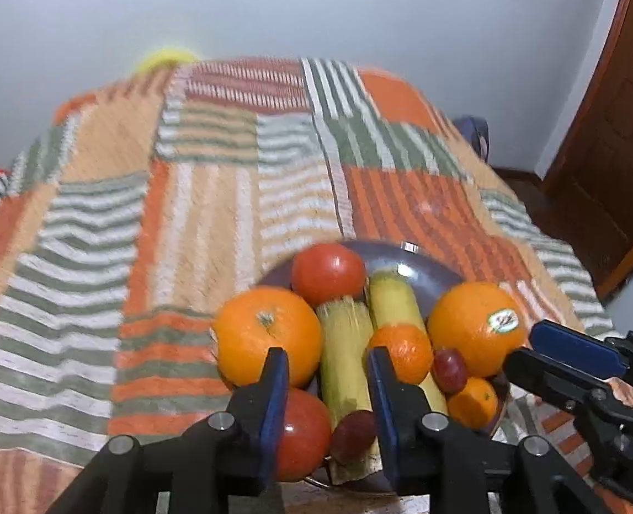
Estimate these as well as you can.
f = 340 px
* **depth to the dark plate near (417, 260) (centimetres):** 26.5
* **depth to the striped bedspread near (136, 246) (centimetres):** 26.7
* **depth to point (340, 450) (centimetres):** 14.1
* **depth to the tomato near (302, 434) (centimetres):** 13.9
